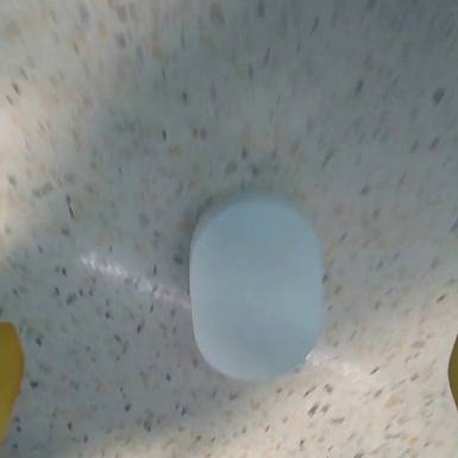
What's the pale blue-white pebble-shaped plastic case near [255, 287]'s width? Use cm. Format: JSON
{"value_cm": 4.2}
